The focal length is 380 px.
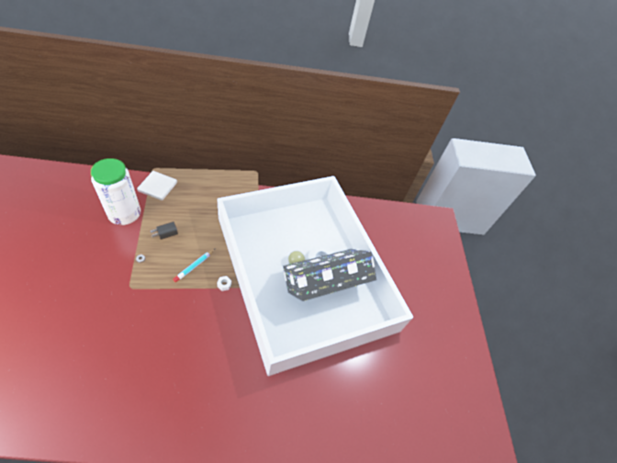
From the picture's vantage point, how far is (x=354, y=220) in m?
0.909

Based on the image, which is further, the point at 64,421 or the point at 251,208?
the point at 251,208

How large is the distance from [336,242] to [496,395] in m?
0.460

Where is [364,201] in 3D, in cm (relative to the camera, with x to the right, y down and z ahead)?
(15.0, -8.1, 105.2)

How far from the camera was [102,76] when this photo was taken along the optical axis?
1130mm

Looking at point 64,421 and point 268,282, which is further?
point 268,282

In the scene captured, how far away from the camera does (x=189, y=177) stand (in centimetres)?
101.3

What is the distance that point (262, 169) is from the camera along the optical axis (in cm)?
142.2

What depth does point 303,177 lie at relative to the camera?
4.760 ft

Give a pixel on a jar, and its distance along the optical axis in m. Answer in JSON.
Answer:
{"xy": [116, 191], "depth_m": 0.803}

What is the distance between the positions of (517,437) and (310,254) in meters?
1.258

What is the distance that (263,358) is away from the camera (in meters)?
0.745

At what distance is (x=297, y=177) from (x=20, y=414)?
1.065 m

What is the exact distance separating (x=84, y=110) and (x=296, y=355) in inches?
42.71

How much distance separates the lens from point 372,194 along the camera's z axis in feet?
4.965

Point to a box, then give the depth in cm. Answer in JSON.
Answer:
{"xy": [329, 273], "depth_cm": 77.6}

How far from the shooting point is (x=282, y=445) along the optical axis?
2.222ft

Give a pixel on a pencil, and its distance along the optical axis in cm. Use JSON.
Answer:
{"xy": [193, 265], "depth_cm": 84.8}

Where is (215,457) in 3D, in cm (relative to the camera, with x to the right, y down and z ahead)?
(-15.9, 38.5, 65.1)

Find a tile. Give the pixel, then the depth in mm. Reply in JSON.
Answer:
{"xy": [157, 186], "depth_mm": 969}

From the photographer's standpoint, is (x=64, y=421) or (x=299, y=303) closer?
(x=64, y=421)
